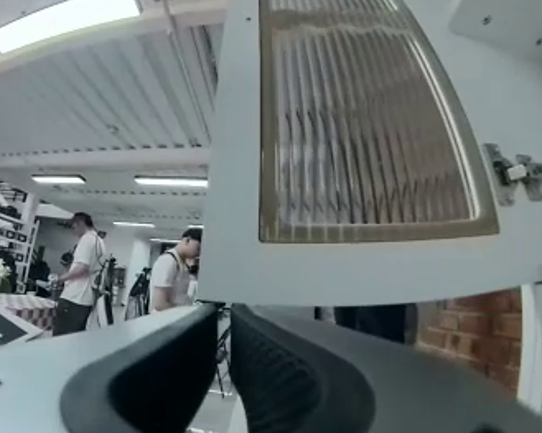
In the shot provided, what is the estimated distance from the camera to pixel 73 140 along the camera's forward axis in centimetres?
274.0

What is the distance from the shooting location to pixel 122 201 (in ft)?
12.57

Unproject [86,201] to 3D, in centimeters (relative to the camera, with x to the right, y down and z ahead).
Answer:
(-329.5, -19.0, 372.7)

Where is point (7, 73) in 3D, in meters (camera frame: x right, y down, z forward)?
(-2.643, -1.410, 1.402)

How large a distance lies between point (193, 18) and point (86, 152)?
296.7 cm

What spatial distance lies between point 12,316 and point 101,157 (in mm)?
3793

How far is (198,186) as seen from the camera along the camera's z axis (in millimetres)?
3440

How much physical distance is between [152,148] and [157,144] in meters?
0.15

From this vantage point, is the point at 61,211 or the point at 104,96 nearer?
the point at 104,96

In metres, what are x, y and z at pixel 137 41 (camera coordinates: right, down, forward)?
(-1.008, -1.366, 1.476)

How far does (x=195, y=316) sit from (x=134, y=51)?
7.477 ft

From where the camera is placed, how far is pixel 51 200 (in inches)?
138.63

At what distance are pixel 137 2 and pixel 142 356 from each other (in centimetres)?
152.9

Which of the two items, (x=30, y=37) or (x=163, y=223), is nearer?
(x=30, y=37)

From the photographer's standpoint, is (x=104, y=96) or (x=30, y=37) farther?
(x=104, y=96)

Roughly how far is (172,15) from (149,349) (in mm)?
1732

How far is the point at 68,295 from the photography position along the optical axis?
6.509 ft

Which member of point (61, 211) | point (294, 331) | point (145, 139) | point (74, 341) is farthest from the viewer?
point (61, 211)

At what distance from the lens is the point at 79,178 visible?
325.8cm

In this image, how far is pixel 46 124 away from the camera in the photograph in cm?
229.7

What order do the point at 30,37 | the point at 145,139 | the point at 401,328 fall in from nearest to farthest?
the point at 401,328 < the point at 30,37 < the point at 145,139

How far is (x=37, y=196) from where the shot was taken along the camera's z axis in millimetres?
3396

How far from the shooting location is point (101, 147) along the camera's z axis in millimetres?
2974
